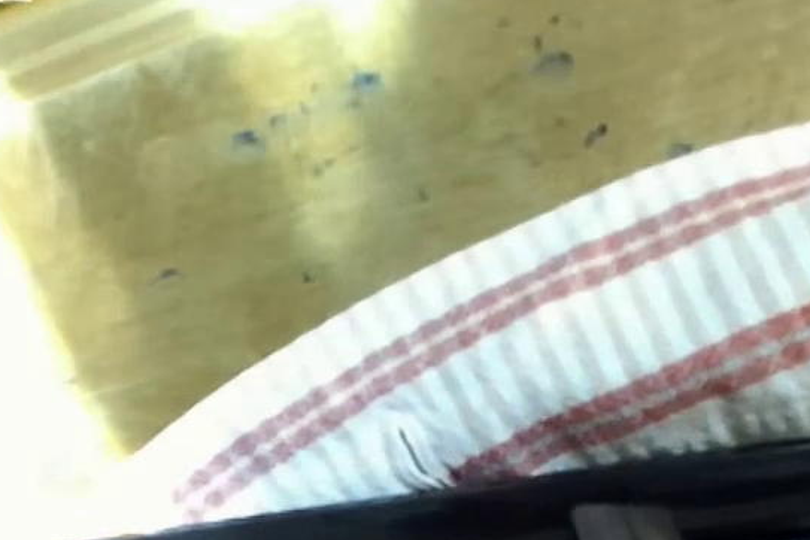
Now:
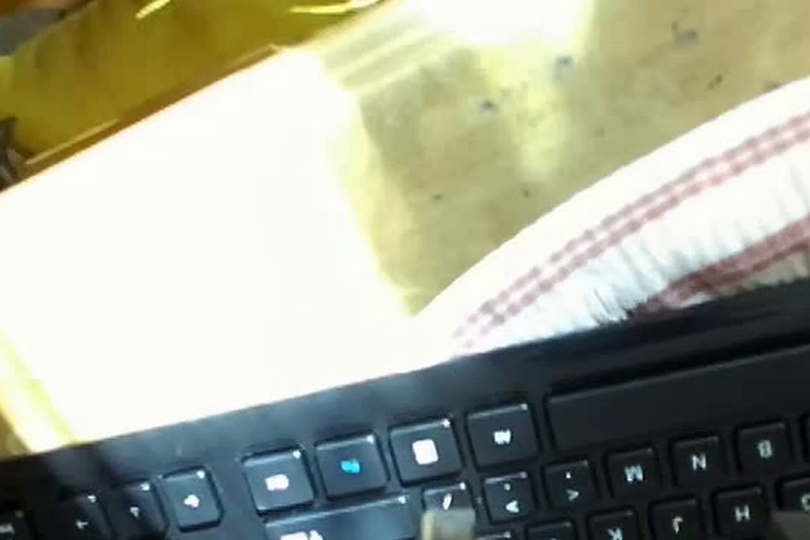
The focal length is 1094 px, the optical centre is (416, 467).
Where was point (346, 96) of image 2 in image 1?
[21, 103]
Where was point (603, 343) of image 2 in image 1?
[410, 518]
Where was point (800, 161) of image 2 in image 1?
[721, 257]
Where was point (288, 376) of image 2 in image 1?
out of view
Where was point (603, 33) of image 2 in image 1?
[427, 42]
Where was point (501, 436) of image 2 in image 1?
out of view
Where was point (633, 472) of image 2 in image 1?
out of view
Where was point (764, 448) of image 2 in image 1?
out of view
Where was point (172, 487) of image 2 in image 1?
out of view
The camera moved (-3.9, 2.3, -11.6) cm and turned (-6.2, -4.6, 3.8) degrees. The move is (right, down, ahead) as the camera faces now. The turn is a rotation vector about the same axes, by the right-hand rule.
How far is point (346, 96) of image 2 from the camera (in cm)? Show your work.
Match in image 1: (21, 103)
Lens distortion: small
Without the rotation = (21, 103) rotated by (6.2, 4.6, -3.8) degrees = (76, 3)
Shift in x = 76 - 346 = -270 px
Pixels from centre = 76 - 416 = -340 px
Depth = (focal length · move right - pixels from centre · move ahead) / shift = (1094 · (-3.9) - (-340) · (-11.6)) / (-270) = (-4266.6 - 3944) / (-270) = -8210.6 / (-270) = 30.4 cm
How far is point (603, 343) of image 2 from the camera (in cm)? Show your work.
Match in image 1: (410, 518)
Lens distortion: small
Without the rotation = (410, 518) rotated by (6.2, 4.6, -3.8) degrees = (498, 397)
Shift in x = 498 - 603 = -105 px
Pixels from centre = 498 - 416 = 82 px
Depth = (focal length · move right - pixels from centre · move ahead) / shift = (1094 · (-3.9) - 82 · (-11.6)) / (-105) = (-4266.6 - (-951.2)) / (-105) = -3315.4 / (-105) = 31.6 cm
